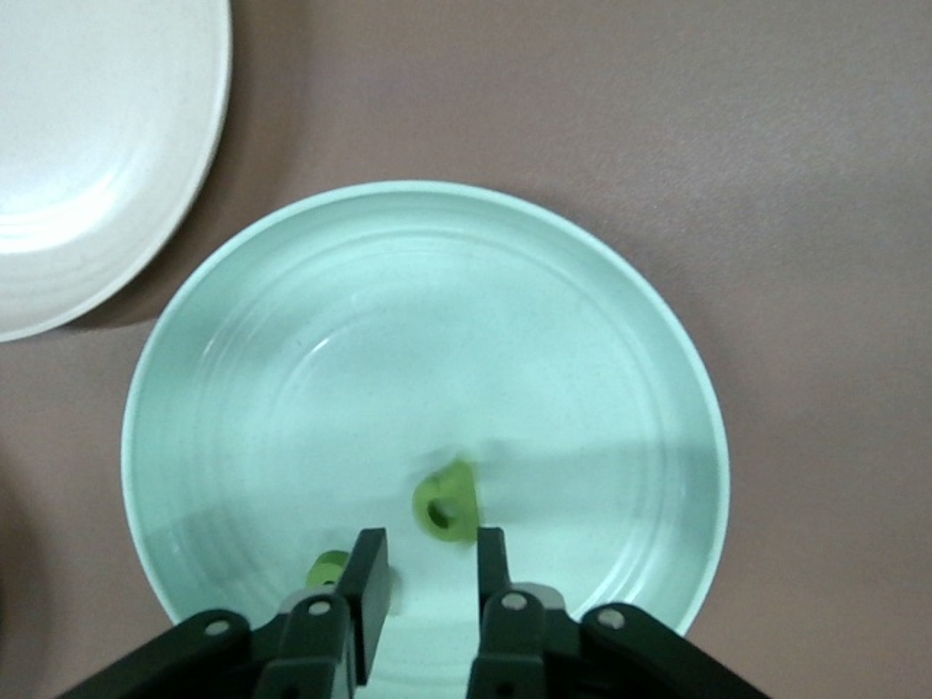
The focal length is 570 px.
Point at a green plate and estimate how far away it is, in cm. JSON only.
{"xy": [389, 331], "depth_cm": 19.5}
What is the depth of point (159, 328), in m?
0.179
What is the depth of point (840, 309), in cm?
19.0
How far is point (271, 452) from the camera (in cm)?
20.6
